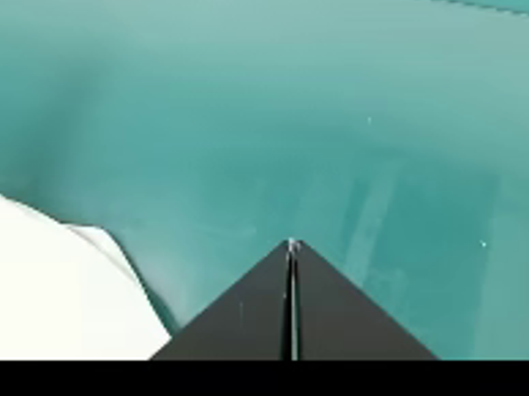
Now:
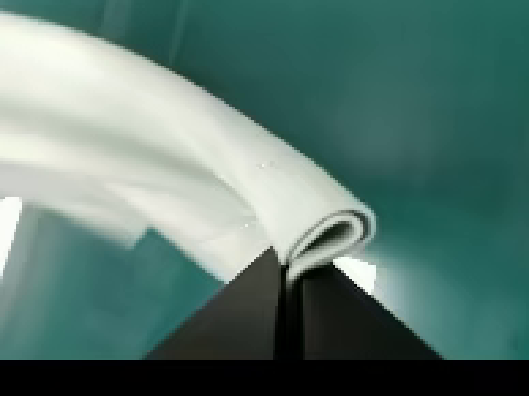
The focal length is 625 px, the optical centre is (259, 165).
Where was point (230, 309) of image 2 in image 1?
on the gripper
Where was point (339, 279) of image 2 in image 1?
on the gripper
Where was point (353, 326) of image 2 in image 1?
on the gripper
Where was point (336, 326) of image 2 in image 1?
on the gripper
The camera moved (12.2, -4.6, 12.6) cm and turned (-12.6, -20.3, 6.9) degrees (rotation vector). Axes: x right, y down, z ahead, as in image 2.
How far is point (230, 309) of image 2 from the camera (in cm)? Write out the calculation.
In image 1: it moves with the camera, so can't triangulate
Depth ≈ 12.3 cm
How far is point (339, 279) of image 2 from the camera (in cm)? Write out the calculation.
In image 1: it moves with the camera, so can't triangulate
Depth ≈ 14.1 cm
